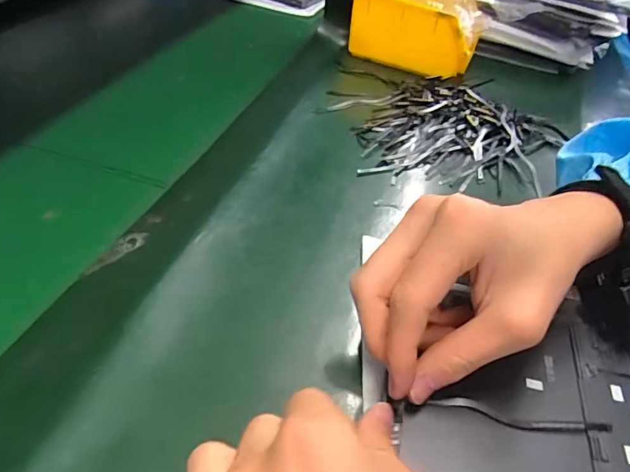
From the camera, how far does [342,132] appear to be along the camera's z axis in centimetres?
42.7

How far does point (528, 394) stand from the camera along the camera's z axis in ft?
0.822

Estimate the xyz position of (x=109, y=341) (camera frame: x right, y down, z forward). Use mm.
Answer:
(-101, 52, 245)

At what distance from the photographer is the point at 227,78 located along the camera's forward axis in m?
0.500

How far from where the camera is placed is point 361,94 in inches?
19.01

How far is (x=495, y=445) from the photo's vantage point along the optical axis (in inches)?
9.06

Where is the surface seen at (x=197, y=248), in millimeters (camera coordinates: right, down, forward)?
(-72, 8, 302)

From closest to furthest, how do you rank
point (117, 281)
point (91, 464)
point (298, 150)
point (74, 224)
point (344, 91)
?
1. point (91, 464)
2. point (117, 281)
3. point (74, 224)
4. point (298, 150)
5. point (344, 91)

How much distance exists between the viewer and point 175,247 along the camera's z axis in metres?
0.301

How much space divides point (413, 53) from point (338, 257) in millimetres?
303

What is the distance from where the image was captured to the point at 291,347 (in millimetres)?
264

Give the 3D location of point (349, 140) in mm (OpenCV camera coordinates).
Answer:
(29, -82, 416)

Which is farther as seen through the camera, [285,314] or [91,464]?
[285,314]

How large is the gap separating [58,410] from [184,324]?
0.223 feet

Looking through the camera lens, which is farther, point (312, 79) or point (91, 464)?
point (312, 79)

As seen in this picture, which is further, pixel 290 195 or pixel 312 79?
pixel 312 79

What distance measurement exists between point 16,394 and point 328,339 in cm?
14.8

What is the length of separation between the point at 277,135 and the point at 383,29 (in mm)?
194

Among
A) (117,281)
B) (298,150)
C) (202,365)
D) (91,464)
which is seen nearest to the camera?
(91,464)

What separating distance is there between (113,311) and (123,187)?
4.84 inches

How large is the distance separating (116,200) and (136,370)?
0.485 ft

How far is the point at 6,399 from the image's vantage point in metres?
0.218

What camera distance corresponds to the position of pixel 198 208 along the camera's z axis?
0.326 metres
